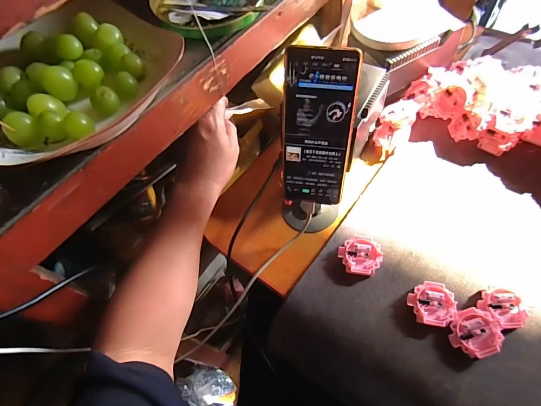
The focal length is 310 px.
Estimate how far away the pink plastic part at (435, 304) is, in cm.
37.8
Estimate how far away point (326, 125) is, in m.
0.347
